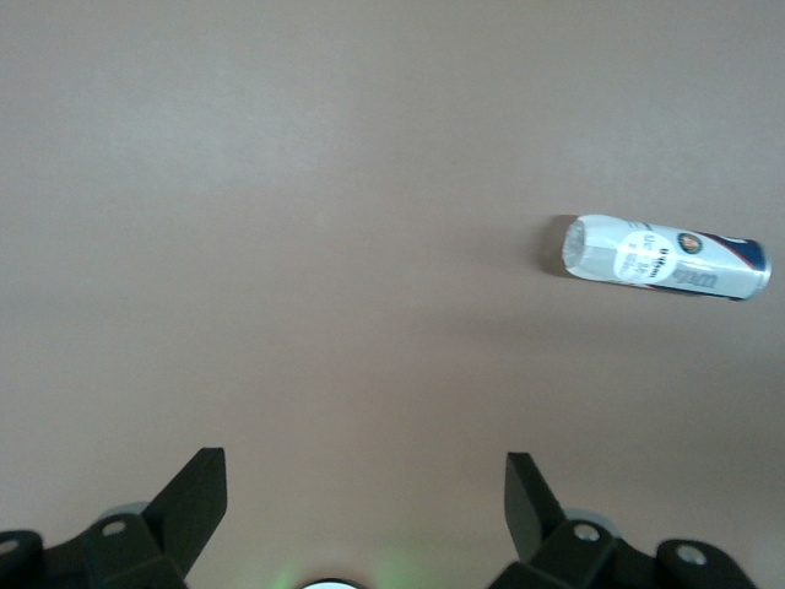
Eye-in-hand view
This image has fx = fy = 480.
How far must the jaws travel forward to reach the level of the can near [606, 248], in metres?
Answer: approximately 0.368 metres
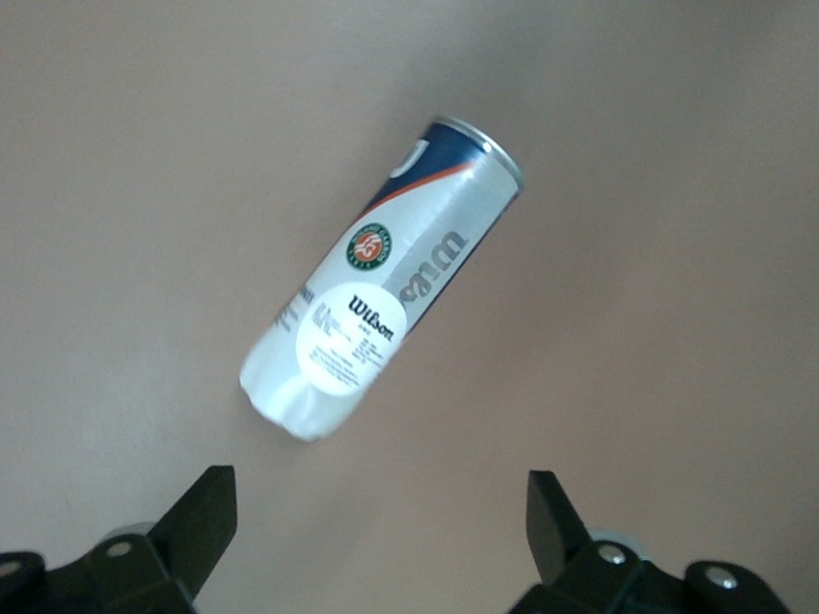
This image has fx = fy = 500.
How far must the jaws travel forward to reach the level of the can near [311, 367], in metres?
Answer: approximately 0.131 metres
